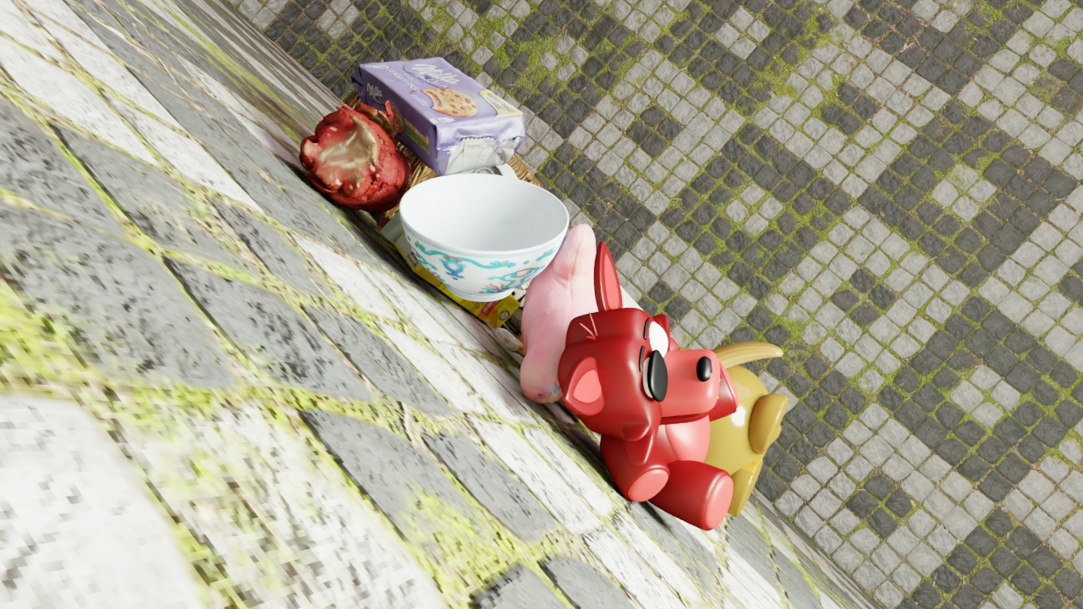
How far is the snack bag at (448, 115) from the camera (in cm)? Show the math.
Endpoints: (362, 64), (507, 161)
True span ≈ 17.0 cm
Apparent span = √((507 − 362)² + (161 − 64)²) = 174 px
Focal length ≈ 780 px
Distance = focal length × true span / apparent span = 780 × 17.0 / 174 = 76.2 cm
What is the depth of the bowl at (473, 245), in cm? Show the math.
Endpoints: (400, 224), (569, 224)
True span ≈ 14.8 cm
Apparent span = 569 − 400 = 169 px
Distance = focal length × true span / apparent span = 780 × 14.8 / 169 = 68.3 cm
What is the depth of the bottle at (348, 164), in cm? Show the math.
Endpoints: (299, 160), (407, 160)
True span ≈ 9.8 cm
Apparent span = 407 − 299 = 108 px
Distance = focal length × true span / apparent span = 780 × 9.8 / 108 = 70.8 cm
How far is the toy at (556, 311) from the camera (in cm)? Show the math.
Endpoints: (591, 228), (523, 394)
True span ≈ 16.4 cm
Apparent span = √((591 − 523)² + (394 − 228)²) = 179 px
Distance = focal length × true span / apparent span = 780 × 16.4 / 179 = 71.5 cm
